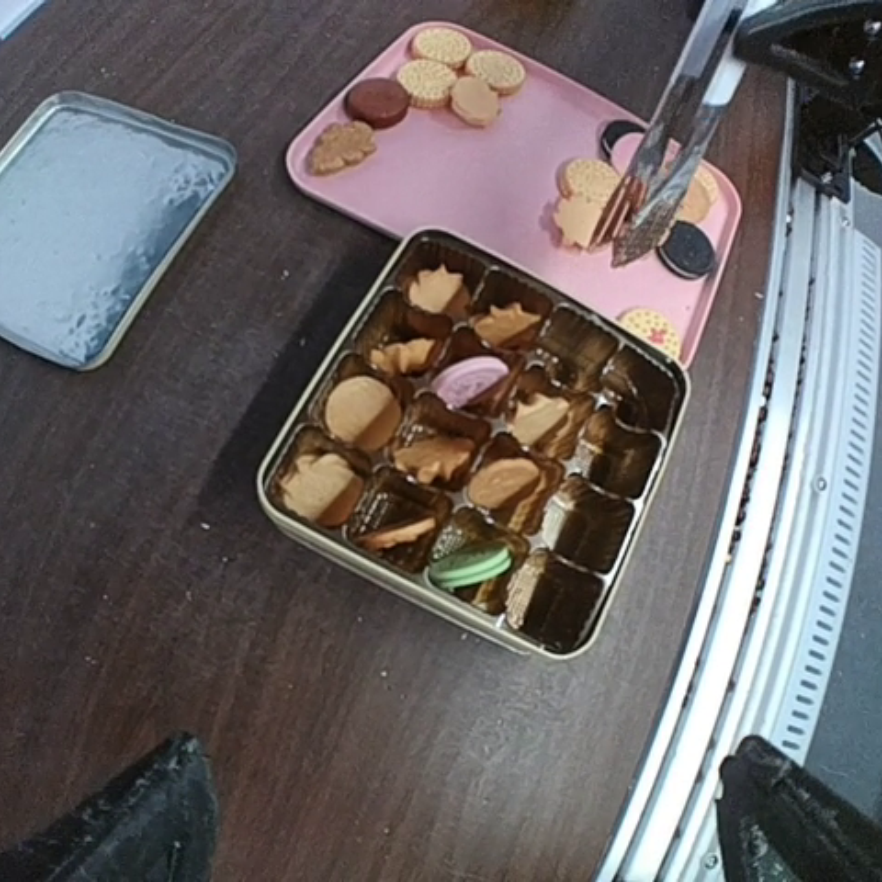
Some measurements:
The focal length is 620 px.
Question: If the gripper moved sideways into the square silver metal lid, which side of the gripper, right or left, would lead into the contact, as the camera sees it?
Answer: left

Question: If the square silver metal lid were mistakenly moved to exactly where the tan cookie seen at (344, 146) is, would it shift to the right or left?
Answer: right

